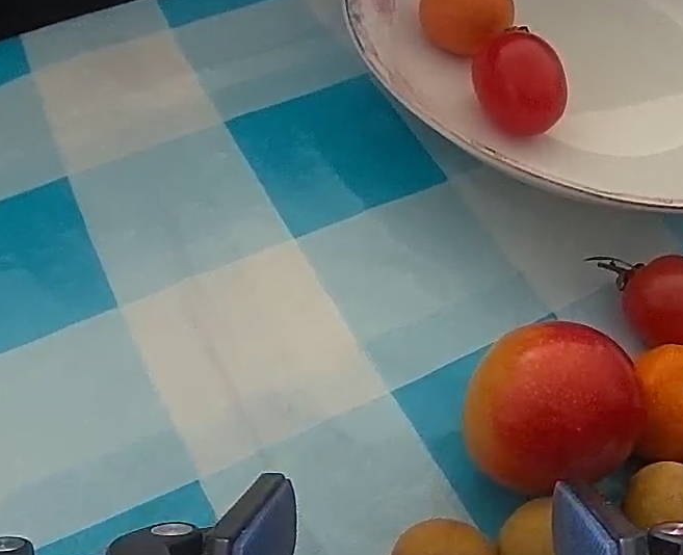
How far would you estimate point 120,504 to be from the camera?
0.177m

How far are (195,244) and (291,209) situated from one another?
3.1 cm

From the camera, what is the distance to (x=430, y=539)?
159mm

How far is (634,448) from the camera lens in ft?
0.594

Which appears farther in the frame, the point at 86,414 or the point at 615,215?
the point at 615,215

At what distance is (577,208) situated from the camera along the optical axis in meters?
0.238

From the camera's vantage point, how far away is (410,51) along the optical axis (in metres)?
0.257

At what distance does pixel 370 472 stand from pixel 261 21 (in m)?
0.179

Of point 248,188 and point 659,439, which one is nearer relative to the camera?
point 659,439

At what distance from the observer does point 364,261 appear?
0.732 ft

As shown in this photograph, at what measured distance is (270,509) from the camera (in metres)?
0.122

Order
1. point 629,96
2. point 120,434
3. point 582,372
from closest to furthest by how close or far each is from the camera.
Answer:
point 582,372, point 120,434, point 629,96

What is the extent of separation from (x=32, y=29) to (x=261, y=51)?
3.79 inches

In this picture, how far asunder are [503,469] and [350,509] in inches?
1.54

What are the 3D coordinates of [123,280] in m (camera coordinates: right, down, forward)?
(-0.062, 0.000, 0.215)

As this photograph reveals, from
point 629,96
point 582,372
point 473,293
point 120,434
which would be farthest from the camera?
point 629,96

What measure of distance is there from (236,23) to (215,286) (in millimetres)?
119

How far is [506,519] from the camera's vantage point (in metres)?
0.168

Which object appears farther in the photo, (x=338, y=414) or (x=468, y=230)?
(x=468, y=230)

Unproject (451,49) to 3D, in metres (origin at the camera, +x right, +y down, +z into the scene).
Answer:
(0.037, -0.079, 0.258)

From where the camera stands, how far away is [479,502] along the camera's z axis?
0.600 ft

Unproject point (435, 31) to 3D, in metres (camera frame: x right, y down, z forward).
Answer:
(0.031, -0.085, 0.256)

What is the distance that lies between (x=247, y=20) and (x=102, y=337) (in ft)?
0.464
